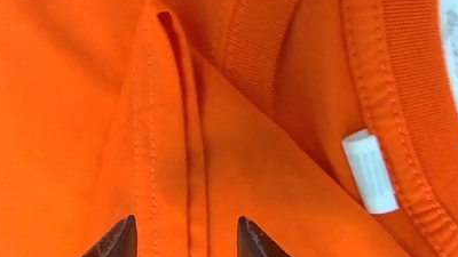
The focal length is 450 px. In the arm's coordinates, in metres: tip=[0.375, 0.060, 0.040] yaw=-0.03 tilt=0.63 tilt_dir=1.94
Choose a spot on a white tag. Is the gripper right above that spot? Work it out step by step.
White tag: pixel (365, 157)
Going straight down, the gripper lands at: (201, 207)
Gap right in the picture ~ 0.055 m
Gap up in the picture ~ 0.025 m
Picture right, in the arm's axes = (cos(yaw), sin(yaw)) = (cos(-0.03), sin(-0.03)) = (1.000, -0.030)
Picture up, in the arm's axes = (-sin(yaw), cos(yaw)) = (0.030, 1.000)
Move = gap right * picture right + gap up * picture up = 0.055 * (1.000, -0.030) + 0.025 * (0.030, 1.000) = (0.056, 0.023) m
Target = tip + move = (0.375, 0.060) + (0.056, 0.023) = (0.431, 0.083) m
Length of the move = sqrt(0.056**2 + 0.023**2) = 0.061 m
Lined up (within 0.02 m)? 0.061 >= 0.02, so no
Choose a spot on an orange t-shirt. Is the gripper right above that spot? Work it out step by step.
Orange t-shirt: pixel (57, 65)
Going straight down, the gripper lands at: (201, 207)
Gap right in the picture ~ -0.057 m
Gap up in the picture ~ 0.052 m
Picture right, in the arm's axes = (cos(yaw), sin(yaw)) = (cos(-0.03), sin(-0.03)) = (1.000, -0.030)
Picture up, in the arm's axes = (-sin(yaw), cos(yaw)) = (0.030, 1.000)
Move = gap right * picture right + gap up * picture up = -0.057 * (1.000, -0.030) + 0.052 * (0.030, 1.000) = (-0.055, 0.054) m
Target = tip + move = (0.375, 0.060) + (-0.055, 0.054) = (0.320, 0.114) m
Length of the move = sqrt((-0.055)**2 + 0.054**2) = 0.077 m
Lined up (within 0.02 m)? 0.077 >= 0.02, so no
